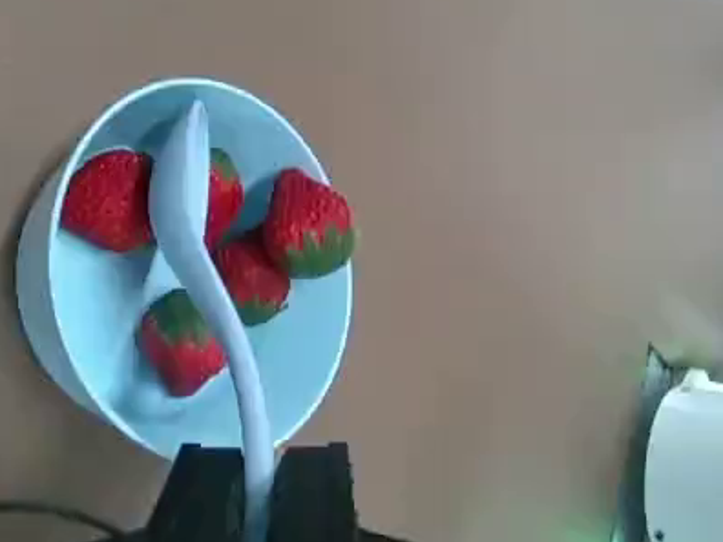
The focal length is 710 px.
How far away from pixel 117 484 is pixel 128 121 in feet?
0.410

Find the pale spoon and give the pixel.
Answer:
[209,291]

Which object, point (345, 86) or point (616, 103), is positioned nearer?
point (345, 86)

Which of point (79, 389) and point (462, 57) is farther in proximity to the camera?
point (462, 57)

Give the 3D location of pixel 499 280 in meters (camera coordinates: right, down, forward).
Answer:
(0.082, 0.005, 0.430)

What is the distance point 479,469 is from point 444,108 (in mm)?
205

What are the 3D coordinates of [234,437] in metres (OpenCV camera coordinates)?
(-0.042, 0.055, 0.232)

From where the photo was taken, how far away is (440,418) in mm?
385

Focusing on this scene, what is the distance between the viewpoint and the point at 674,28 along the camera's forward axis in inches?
26.20

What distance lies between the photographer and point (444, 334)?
0.387 meters

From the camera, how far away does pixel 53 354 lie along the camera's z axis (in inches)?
7.81

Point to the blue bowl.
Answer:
(90, 322)

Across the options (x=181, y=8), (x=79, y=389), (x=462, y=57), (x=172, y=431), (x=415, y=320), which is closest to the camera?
(x=79, y=389)

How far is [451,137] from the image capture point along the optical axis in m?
0.396

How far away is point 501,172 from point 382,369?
0.156 meters

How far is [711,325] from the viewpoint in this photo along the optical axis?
72.3cm

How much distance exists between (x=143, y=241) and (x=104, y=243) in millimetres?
12

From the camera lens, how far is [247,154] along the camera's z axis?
0.813ft

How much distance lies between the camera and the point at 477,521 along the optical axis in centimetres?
40.9
